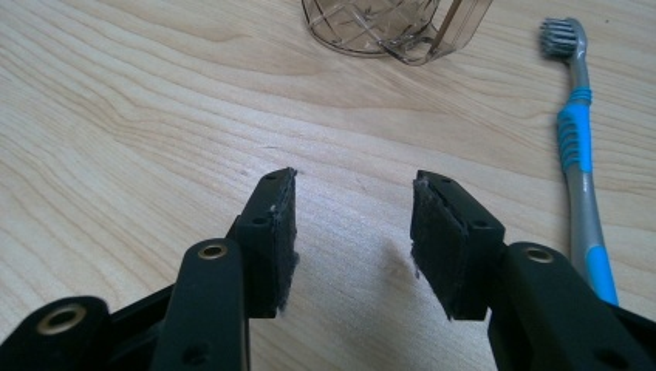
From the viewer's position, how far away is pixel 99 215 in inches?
4.83

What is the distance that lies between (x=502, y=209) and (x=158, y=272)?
4.95 inches

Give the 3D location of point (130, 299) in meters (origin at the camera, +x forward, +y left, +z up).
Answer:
(0.108, 0.064, -0.037)

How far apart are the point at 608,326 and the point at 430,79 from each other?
0.441 ft

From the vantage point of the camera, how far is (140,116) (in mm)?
147

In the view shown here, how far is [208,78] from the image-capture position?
0.527 ft

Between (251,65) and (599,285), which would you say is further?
(251,65)

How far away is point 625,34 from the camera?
187mm

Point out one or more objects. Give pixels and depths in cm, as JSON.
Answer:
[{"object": "toothbrush", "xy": [577, 146], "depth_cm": 13.0}, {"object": "mug", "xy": [387, 27], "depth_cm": 15.4}]

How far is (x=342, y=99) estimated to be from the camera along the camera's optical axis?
155 mm

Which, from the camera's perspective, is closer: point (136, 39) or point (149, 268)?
point (149, 268)

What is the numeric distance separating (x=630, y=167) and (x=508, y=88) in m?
0.060

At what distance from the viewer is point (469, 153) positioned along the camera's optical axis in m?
0.141

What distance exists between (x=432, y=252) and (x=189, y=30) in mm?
170

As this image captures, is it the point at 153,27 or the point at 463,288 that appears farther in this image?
the point at 153,27

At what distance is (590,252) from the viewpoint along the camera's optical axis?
108mm

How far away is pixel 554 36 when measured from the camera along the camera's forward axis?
168 millimetres

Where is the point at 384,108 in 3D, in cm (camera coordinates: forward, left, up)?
(15.2, -2.6, 3.5)
